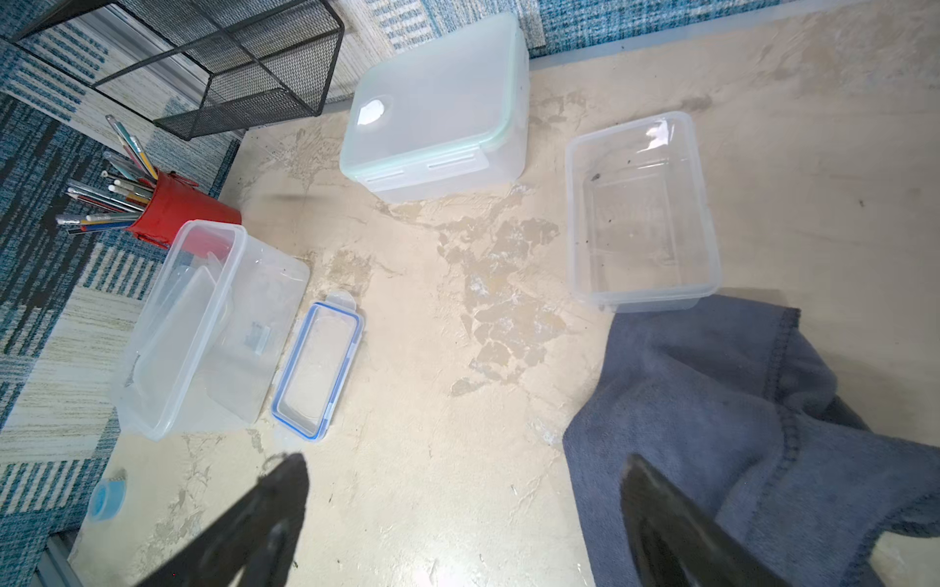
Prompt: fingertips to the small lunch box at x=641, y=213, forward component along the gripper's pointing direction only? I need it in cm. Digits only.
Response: 21.5

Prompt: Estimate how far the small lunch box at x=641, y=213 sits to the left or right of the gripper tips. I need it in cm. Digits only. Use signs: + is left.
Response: -14.6

